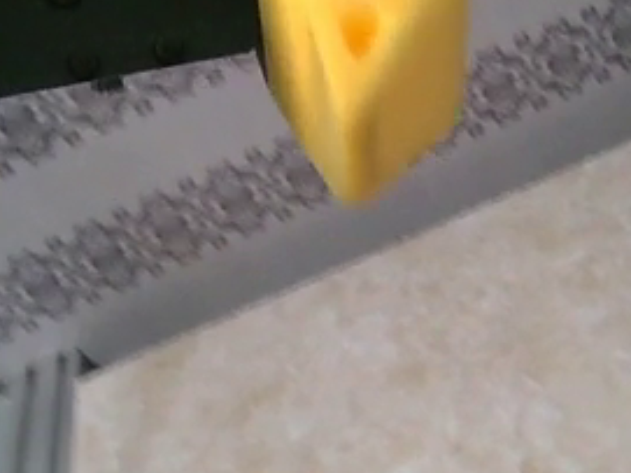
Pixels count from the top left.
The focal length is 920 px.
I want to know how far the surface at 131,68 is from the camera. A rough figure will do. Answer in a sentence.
I'd estimate 18 cm.
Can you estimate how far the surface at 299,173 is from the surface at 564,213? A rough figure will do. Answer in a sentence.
They're about 22 cm apart.
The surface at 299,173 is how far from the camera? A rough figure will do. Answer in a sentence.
That's 78 cm.
